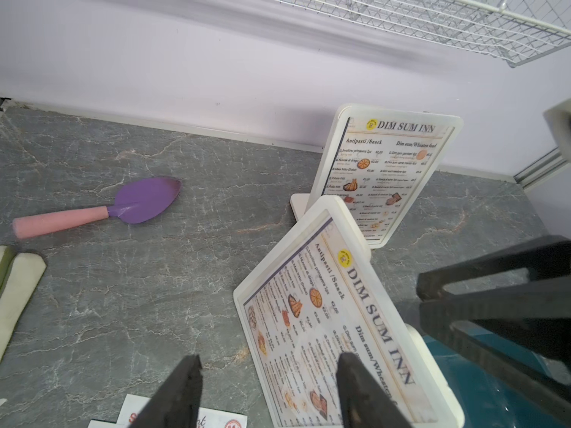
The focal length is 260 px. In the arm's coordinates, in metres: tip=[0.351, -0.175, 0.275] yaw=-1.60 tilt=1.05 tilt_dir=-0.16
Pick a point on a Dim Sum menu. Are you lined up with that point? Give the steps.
Dim Sum menu: pixel (315, 315)
Spot straight below the gripper: (216, 391)
Gap right in the image ≈ 0.074 m
Gap up in the image ≈ 0.051 m
Image right, in the arm's axes = (cos(yaw), sin(yaw)) = (cos(-1.60), sin(-1.60)) = (-0.029, -1.000)
Image up, in the arm's axes = (-sin(yaw), cos(yaw)) = (1.000, -0.029)
Move = gap right × image right + gap up × image up = 0.074 × (-0.029, -1.000) + 0.051 × (1.000, -0.029) = (0.049, -0.075) m
Target = tip + move = (0.351, -0.175) + (0.049, -0.075) = (0.400, -0.250) m
Length of the move = √(0.049² + (-0.075)²) = 0.090 m
Lined up (within 0.02 m)? 0.090 ≥ 0.02, so no
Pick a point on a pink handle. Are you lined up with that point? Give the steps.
Pink handle: pixel (34, 225)
Spot straight below the gripper: (216, 391)
Gap right in the image ≈ -0.249 m
Gap up in the image ≈ 0.170 m
Image right, in the arm's axes = (cos(yaw), sin(yaw)) = (cos(-1.60), sin(-1.60)) = (-0.029, -1.000)
Image up, in the arm's axes = (-sin(yaw), cos(yaw)) = (1.000, -0.029)
Move = gap right × image right + gap up × image up = -0.249 × (-0.029, -1.000) + 0.170 × (1.000, -0.029) = (0.177, 0.244) m
Target = tip + move = (0.351, -0.175) + (0.177, 0.244) = (0.528, 0.069) m
Length of the move = √(0.177² + 0.244²) = 0.301 m
Lined up (within 0.02 m)? 0.301 ≥ 0.02, so no
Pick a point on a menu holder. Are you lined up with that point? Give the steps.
Menu holder: pixel (386, 147)
Spot straight below the gripper: (216, 391)
Gap right in the image ≈ 0.173 m
Gap up in the image ≈ 0.236 m
Image right, in the arm's axes = (cos(yaw), sin(yaw)) = (cos(-1.60), sin(-1.60)) = (-0.029, -1.000)
Image up, in the arm's axes = (-sin(yaw), cos(yaw)) = (1.000, -0.029)
Move = gap right × image right + gap up × image up = 0.173 × (-0.029, -1.000) + 0.236 × (1.000, -0.029) = (0.231, -0.180) m
Target = tip + move = (0.351, -0.175) + (0.231, -0.180) = (0.582, -0.355) m
Length of the move = √(0.231² + (-0.180)²) = 0.293 m
Lined up (within 0.02 m)? 0.293 ≥ 0.02, so no
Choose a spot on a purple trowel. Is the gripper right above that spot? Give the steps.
Purple trowel: pixel (145, 196)
Spot straight below the gripper: (216, 391)
Gap right in the image ≈ -0.135 m
Gap up in the image ≈ 0.246 m
Image right, in the arm's axes = (cos(yaw), sin(yaw)) = (cos(-1.60), sin(-1.60)) = (-0.029, -1.000)
Image up, in the arm's axes = (-sin(yaw), cos(yaw)) = (1.000, -0.029)
Move = gap right × image right + gap up × image up = -0.135 × (-0.029, -1.000) + 0.246 × (1.000, -0.029) = (0.250, 0.128) m
Target = tip + move = (0.351, -0.175) + (0.250, 0.128) = (0.601, -0.047) m
Length of the move = √(0.250² + 0.128²) = 0.281 m
Lined up (within 0.02 m)? 0.281 ≥ 0.02, so no
